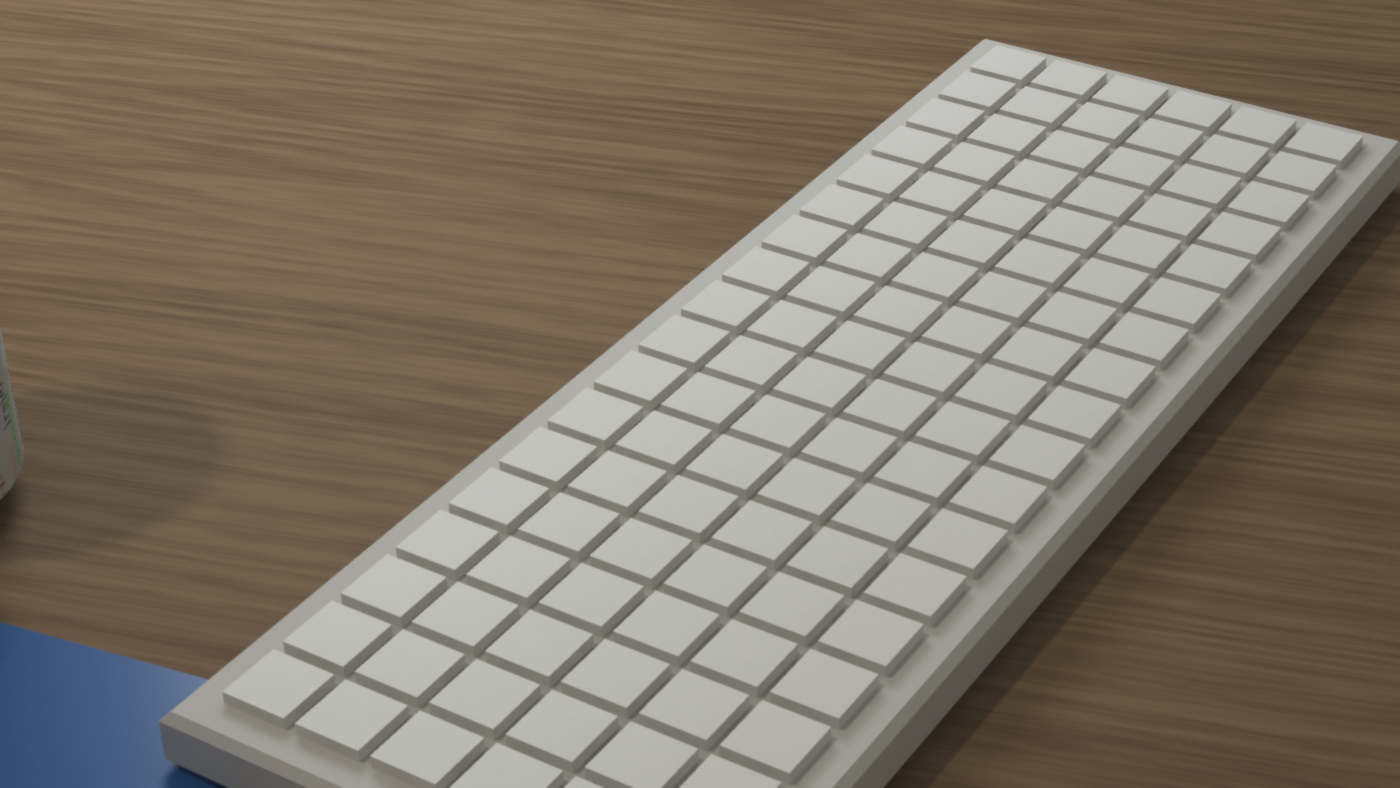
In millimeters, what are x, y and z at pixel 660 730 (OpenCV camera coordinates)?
(-8, 67, 541)

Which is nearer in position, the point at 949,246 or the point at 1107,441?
the point at 1107,441

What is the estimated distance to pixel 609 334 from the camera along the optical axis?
2.285ft

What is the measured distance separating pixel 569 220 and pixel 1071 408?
0.578ft

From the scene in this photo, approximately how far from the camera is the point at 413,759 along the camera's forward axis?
0.532m

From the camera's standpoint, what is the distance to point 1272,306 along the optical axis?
677mm

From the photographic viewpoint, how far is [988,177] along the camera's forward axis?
72.2 centimetres

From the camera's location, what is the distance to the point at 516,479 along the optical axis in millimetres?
611

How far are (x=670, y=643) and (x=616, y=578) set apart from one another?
2.5cm

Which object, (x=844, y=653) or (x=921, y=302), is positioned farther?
(x=921, y=302)

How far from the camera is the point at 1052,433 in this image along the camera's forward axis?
624 mm

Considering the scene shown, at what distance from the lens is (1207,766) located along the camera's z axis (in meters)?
0.554

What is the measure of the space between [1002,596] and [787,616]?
0.154 ft

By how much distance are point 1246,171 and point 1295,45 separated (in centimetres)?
11.9

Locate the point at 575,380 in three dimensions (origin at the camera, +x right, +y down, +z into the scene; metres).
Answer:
(-0.030, -0.003, 0.650)

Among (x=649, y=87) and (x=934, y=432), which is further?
(x=649, y=87)

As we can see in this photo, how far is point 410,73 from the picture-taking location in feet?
2.700
